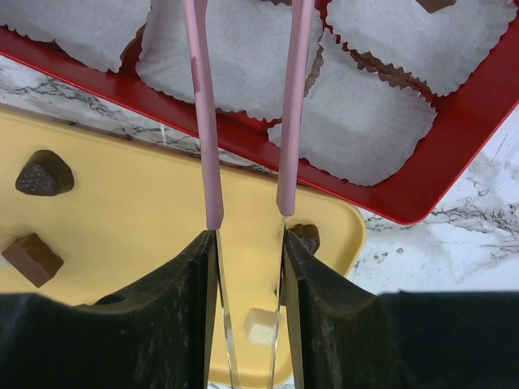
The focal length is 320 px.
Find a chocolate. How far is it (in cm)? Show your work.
Location: (33, 258)
Edges: (15, 241), (52, 277)
Span in the image = sqrt((52 - 15)^2 + (277 - 241)^2) = 52 px
Real span ≈ 3.5 cm
Depth = focal length * real span / span in the image = 320 * 3.5 / 52 = 21.5 cm
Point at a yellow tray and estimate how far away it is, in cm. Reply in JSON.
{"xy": [132, 211], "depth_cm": 22.6}
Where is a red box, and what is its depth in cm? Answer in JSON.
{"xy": [471, 113], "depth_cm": 15.9}
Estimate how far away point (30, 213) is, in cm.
22.5
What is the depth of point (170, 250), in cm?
24.3
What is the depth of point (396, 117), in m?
0.195
